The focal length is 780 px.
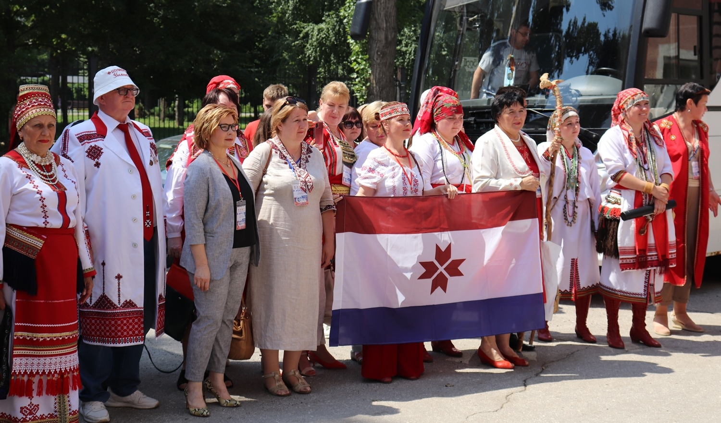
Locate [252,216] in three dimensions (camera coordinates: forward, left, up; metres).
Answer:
(4.73, 0.65, -0.03)

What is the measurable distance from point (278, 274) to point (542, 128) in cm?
379

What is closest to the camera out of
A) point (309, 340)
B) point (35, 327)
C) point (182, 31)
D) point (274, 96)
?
point (35, 327)

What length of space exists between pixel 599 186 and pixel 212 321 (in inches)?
141

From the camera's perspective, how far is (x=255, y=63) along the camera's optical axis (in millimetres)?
25859

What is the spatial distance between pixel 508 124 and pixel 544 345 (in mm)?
1914

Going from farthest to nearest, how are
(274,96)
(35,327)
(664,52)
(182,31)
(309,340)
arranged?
(182,31) → (664,52) → (274,96) → (309,340) → (35,327)

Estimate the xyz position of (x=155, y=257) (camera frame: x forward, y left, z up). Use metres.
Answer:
(4.64, 1.21, -0.27)

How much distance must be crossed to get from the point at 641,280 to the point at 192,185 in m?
3.75

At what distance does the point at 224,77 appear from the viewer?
564 centimetres

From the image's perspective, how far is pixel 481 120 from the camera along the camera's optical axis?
8203mm

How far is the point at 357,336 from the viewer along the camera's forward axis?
5.23 metres

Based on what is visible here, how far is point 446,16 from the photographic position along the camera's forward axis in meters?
9.12

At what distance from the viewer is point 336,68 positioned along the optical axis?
21.4m

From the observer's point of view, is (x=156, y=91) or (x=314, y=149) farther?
(x=156, y=91)

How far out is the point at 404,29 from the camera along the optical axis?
71.6 feet

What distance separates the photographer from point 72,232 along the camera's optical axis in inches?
164

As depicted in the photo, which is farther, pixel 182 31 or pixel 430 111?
pixel 182 31

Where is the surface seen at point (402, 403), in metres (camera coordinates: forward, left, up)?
(4.87, -0.26, -1.19)

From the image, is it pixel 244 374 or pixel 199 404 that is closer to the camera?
pixel 199 404

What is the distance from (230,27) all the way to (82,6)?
379 cm

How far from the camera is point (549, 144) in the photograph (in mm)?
6055

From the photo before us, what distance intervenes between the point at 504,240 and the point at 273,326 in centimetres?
177
